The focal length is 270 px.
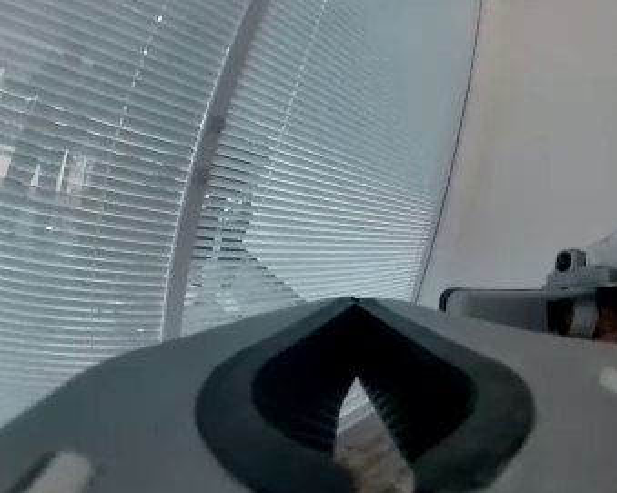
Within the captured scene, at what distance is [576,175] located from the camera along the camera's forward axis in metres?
0.945

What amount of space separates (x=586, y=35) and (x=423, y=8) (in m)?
1.120

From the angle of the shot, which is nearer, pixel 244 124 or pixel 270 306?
pixel 244 124

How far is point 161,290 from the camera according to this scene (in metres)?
0.589

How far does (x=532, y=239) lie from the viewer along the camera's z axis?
112.6 centimetres

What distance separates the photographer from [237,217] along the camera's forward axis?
0.641m

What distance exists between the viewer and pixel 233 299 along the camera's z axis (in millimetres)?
707

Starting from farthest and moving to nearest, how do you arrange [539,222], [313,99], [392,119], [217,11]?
[539,222], [392,119], [313,99], [217,11]

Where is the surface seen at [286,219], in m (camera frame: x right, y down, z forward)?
(-0.058, -0.069, 0.727)

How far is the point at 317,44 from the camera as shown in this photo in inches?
22.75

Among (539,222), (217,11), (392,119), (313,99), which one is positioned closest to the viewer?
(217,11)

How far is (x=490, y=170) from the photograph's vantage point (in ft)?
4.017

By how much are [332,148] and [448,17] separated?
0.908 m

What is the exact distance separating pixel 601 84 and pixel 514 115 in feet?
1.753

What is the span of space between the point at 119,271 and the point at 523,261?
5.118 ft

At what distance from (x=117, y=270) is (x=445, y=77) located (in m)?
1.303

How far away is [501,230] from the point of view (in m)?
1.220

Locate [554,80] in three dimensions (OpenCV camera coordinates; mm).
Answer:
(1302, -792, 914)

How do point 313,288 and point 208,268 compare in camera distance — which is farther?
point 313,288

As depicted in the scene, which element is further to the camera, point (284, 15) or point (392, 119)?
point (392, 119)

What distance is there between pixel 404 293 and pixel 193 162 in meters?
1.040

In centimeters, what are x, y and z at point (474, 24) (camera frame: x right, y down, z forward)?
(86.1, -112.1, 94.8)

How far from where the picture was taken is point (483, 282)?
4.219 feet
